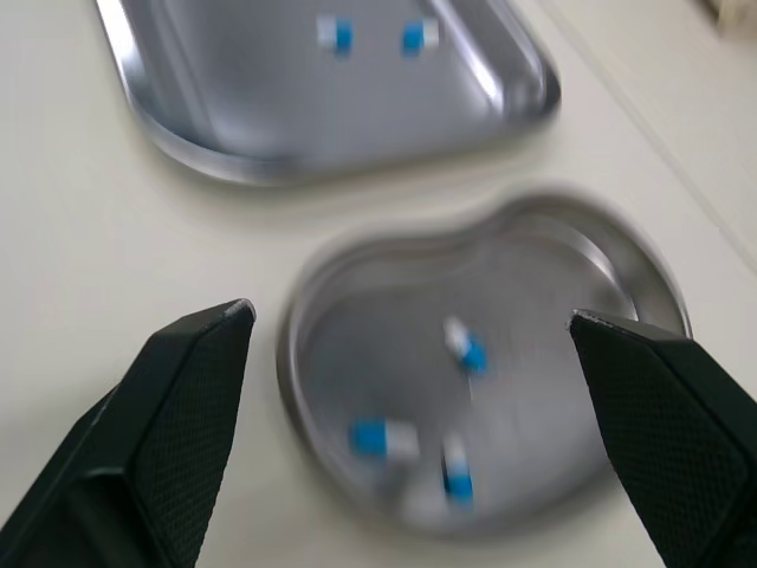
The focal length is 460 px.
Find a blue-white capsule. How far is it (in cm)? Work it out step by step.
Position in the image: (390, 440)
Edges: (350, 440), (418, 440)
Size in the image = 418 - 350 = 68 px
Real size ~ 2.4 cm
Depth = focal length * real size / size in the image = 460 * 2.4 / 68 = 16.2 cm
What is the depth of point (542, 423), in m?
0.181
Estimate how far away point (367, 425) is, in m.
0.157
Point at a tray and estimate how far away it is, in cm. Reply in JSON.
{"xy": [232, 83], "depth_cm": 20.6}
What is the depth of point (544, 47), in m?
0.294
